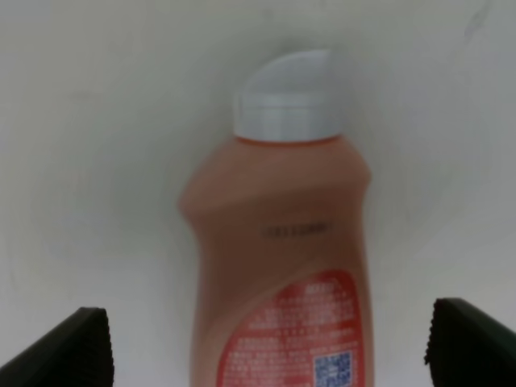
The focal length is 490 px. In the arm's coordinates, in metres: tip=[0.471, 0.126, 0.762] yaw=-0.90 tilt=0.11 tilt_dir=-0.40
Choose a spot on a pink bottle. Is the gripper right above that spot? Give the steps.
Pink bottle: at (271, 205)
Spot straight below the gripper: (274, 310)
Gap right in the picture ~ 0.000 m
Gap up in the picture ~ 0.026 m
Picture right, in the arm's axes = (cos(yaw), sin(yaw)) = (cos(-0.90), sin(-0.90)) = (0.622, -0.783)
Picture up, in the arm's axes = (-sin(yaw), cos(yaw)) = (0.783, 0.622)
Move = gap right * picture right + gap up * picture up = 0.000 * (0.622, -0.783) + 0.026 * (0.783, 0.622) = (0.020, 0.016) m
New position = tip + move = (0.471, 0.126) + (0.020, 0.016) = (0.491, 0.142) m
Length of the move = sqrt(0.020**2 + 0.016**2) = 0.026 m
Lined up (within 0.02 m)? 0.026 >= 0.02, so no
